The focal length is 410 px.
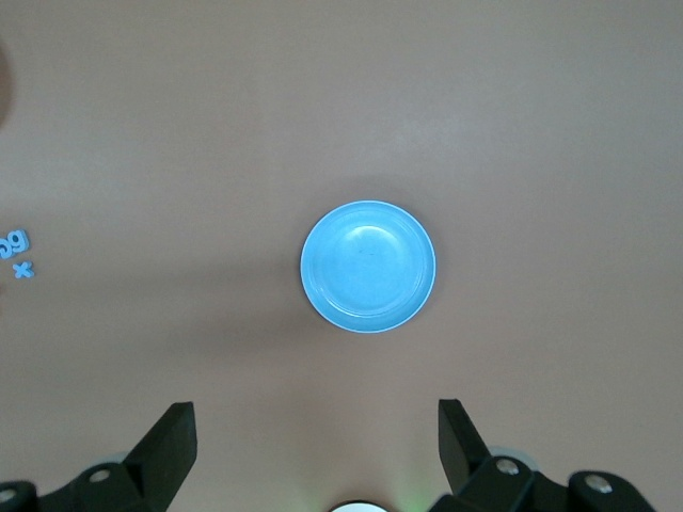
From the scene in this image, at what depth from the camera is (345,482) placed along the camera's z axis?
68.9 centimetres

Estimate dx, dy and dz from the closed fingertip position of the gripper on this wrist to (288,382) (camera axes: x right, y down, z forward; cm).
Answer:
(-7.8, 14.0, 49.7)

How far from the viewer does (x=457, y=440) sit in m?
0.121

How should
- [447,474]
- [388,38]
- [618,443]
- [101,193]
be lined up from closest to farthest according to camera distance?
[447,474] < [388,38] < [101,193] < [618,443]

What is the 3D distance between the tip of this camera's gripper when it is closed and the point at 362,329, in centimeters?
46.1

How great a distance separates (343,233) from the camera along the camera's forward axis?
61.4 cm

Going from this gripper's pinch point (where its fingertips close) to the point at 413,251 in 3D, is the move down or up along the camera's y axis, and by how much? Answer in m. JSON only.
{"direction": "up", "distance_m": 0.069}

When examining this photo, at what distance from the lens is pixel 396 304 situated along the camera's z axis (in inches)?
24.60

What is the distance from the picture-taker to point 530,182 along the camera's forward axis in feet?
1.966

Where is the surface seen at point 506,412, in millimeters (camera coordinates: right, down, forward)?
(261, 249, 659)

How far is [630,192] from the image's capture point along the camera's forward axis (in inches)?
23.52

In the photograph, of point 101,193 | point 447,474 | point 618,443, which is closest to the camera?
point 447,474

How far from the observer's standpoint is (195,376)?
2.177 feet

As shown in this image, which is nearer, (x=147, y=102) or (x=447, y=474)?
(x=447, y=474)

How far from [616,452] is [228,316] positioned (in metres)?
0.664

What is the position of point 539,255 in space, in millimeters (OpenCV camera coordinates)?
(293, -3, 616)

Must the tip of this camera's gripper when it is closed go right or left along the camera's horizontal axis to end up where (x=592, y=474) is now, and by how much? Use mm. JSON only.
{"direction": "right", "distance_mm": 71}

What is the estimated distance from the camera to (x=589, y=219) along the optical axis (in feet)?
1.987

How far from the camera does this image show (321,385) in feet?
2.168

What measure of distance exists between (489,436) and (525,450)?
0.066m

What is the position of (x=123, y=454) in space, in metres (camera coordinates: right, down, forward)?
(-0.372, 0.333, 0.690)

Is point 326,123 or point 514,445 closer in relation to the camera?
point 326,123

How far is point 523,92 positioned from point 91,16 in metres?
0.618

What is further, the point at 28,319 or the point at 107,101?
the point at 28,319

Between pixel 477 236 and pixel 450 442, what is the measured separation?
518 millimetres

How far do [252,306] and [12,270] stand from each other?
38.3 cm

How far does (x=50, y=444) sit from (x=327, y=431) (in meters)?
0.469
